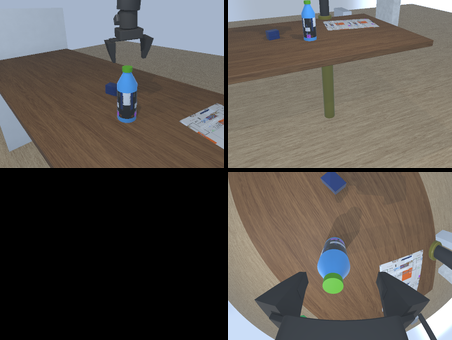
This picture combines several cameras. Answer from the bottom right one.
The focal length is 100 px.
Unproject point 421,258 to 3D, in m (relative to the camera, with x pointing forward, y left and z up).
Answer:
(0.328, -0.341, -0.012)

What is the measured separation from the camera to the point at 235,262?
1177 millimetres

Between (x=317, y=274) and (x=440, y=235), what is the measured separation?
184.0 cm

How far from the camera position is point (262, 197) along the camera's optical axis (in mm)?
220

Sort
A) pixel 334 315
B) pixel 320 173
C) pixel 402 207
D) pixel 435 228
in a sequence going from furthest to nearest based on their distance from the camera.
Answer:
pixel 435 228, pixel 334 315, pixel 402 207, pixel 320 173

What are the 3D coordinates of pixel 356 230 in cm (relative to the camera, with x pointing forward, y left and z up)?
(28.1, -4.8, 7.3)

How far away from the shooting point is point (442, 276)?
1.50 m

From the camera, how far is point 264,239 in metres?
0.28

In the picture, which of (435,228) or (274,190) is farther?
(435,228)

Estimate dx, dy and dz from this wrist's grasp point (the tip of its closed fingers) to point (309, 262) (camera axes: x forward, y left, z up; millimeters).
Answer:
(199, 102, 5)

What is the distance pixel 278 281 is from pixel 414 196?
1724mm

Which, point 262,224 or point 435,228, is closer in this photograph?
point 262,224

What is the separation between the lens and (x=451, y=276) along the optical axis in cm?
102.9

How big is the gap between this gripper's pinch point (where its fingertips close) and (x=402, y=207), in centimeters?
29.7

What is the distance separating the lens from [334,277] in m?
0.14

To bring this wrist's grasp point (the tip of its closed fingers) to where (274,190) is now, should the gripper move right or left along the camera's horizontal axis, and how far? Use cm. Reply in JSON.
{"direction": "left", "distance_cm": 20.2}

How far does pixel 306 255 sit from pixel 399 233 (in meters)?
0.31

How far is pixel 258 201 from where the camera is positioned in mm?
222

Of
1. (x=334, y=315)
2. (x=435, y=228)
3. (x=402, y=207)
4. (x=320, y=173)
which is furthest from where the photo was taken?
(x=435, y=228)

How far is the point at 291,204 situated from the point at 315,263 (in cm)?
19.7

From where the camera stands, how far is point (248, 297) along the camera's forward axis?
1538 mm

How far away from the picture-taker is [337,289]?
0.14 m

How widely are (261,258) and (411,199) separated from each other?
1687mm

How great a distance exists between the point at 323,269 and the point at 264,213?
0.927ft

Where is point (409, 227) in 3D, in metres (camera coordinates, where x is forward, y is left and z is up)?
(0.277, -0.237, 0.097)

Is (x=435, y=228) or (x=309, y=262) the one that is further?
(x=435, y=228)

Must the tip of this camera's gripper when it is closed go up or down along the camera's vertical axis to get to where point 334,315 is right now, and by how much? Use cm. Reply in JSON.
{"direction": "down", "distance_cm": 26.3}
